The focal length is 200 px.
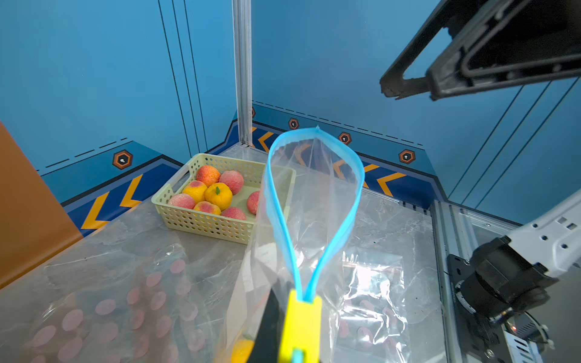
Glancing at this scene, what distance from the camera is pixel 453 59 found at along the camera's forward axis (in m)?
0.099

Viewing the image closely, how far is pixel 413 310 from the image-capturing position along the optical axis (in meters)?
0.385

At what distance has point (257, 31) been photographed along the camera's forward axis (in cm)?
67.5

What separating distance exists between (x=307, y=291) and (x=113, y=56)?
56.8cm

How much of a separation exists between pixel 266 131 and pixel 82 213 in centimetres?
60.0

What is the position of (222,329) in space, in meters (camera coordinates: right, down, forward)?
(-0.102, 0.234, 0.336)

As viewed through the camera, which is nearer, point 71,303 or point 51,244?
point 71,303

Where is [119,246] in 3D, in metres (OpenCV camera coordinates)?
(-0.354, 0.138, 0.438)

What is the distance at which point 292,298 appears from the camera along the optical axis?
0.079 metres

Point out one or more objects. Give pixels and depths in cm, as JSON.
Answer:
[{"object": "pale green basket", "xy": [201, 223], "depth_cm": 44.2}]

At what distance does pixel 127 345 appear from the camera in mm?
307

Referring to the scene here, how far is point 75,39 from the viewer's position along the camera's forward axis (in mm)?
363

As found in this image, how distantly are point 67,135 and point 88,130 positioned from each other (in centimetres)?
3.4

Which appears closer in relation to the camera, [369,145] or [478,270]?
[478,270]

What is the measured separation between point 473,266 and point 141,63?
2.538ft

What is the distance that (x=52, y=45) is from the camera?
0.341 metres

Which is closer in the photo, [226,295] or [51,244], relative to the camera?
[226,295]

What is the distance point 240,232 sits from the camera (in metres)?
0.438
